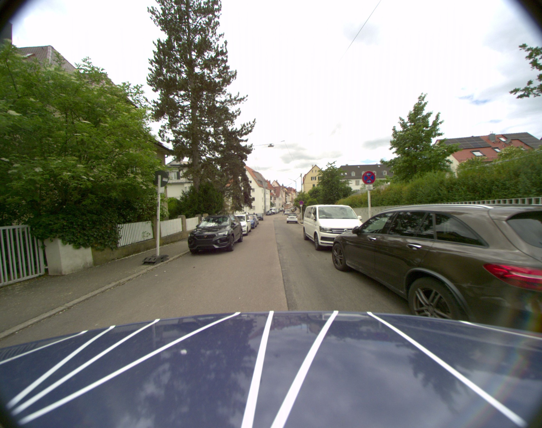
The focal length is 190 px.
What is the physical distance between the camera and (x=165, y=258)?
7.70 metres

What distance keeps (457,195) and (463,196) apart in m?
0.23

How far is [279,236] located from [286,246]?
417 cm

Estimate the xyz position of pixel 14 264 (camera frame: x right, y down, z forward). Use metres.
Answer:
(-6.14, 1.15, 4.55)

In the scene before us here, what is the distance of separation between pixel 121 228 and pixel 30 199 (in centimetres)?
304

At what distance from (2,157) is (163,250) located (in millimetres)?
5574

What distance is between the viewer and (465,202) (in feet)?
19.3

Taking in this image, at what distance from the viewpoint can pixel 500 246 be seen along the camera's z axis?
1755 millimetres

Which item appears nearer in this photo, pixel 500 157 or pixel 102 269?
pixel 102 269

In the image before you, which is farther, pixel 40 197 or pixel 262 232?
pixel 262 232

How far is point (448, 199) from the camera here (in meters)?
6.39

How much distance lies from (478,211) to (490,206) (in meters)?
0.35

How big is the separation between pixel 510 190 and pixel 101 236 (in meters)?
11.6

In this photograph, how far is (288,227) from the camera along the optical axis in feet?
71.5

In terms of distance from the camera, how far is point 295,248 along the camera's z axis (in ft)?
30.1

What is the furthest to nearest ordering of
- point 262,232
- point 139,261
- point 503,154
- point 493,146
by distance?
point 493,146
point 503,154
point 262,232
point 139,261

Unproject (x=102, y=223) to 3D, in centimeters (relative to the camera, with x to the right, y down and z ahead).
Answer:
(-546, 23, 613)

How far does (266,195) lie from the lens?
70334mm

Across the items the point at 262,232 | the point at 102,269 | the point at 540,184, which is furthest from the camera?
the point at 262,232

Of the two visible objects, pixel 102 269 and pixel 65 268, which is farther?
pixel 102 269

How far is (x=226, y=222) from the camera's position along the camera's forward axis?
9.87 m

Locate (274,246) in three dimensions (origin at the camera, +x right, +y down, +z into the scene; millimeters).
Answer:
(139, 1525, 9610)

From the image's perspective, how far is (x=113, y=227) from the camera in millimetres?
6744
